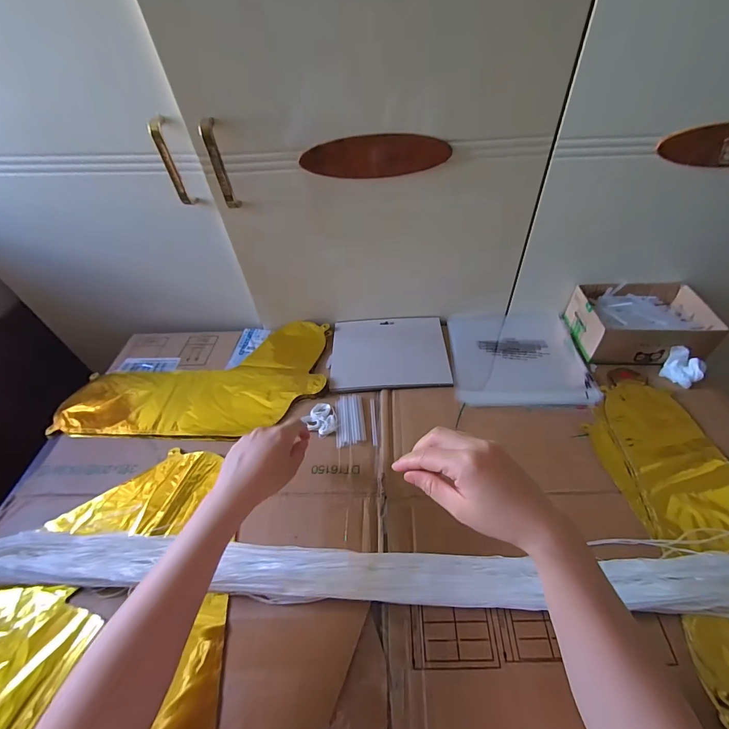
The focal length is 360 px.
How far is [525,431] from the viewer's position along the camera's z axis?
0.485 meters

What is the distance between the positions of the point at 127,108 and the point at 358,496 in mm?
1132

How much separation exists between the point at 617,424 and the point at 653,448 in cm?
5.0

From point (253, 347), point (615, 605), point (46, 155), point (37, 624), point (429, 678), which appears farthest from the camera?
point (46, 155)

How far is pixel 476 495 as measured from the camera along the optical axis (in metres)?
0.252

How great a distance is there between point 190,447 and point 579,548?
48.1 centimetres

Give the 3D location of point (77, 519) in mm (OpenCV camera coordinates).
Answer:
(-351, 193, 450)

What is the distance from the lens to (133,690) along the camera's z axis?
0.255 metres

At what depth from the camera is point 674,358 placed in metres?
0.532

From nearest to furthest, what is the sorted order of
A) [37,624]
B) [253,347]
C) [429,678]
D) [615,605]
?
[615,605], [429,678], [37,624], [253,347]

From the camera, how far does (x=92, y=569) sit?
14.84 inches

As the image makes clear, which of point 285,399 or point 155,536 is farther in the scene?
point 285,399

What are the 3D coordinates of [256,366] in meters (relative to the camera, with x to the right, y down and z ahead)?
(-0.180, 0.006, 0.617)

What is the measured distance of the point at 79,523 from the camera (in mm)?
445

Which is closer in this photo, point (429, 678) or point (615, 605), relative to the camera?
point (615, 605)

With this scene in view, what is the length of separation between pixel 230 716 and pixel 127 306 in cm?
89.4

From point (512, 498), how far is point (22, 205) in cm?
97.8

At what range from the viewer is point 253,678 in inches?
12.73

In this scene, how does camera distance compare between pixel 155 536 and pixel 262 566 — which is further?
pixel 155 536

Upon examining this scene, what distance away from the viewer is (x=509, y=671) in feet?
1.031

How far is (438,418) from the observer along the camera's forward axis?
0.507 metres

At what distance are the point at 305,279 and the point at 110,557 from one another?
49.7 cm

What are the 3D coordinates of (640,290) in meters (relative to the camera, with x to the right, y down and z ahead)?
(0.488, -0.128, 0.607)
